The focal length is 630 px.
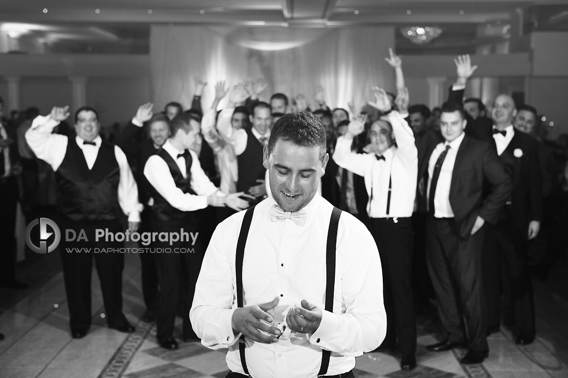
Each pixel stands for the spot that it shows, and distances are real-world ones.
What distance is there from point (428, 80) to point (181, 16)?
467 centimetres

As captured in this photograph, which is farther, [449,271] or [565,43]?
[565,43]

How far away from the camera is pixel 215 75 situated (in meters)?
10.3

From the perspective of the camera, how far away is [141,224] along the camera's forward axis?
472 centimetres

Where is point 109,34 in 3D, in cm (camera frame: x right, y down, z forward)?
(-316, -280, 1141)

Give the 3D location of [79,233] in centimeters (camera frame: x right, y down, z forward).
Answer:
(-134, 29, 414)

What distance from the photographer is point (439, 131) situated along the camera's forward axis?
4.12 m

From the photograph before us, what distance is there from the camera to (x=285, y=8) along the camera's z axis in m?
7.92

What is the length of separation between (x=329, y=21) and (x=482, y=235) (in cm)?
685

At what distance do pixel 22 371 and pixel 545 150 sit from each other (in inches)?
150

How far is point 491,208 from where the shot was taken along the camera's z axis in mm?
3754

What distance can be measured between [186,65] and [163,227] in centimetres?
660

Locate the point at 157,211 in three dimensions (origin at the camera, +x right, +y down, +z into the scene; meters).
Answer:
(-0.82, 0.14, 4.07)

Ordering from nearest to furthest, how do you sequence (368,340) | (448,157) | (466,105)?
(368,340), (448,157), (466,105)

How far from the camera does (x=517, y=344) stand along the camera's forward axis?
163 inches

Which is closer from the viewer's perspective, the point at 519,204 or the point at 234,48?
the point at 519,204

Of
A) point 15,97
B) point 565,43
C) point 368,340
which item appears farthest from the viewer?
point 15,97

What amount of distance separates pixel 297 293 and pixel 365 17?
877 cm

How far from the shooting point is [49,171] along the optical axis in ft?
30.1

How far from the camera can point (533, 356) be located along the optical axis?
393 centimetres

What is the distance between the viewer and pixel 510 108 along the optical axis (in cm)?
442

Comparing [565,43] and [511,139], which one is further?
[565,43]

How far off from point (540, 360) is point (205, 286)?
291 cm
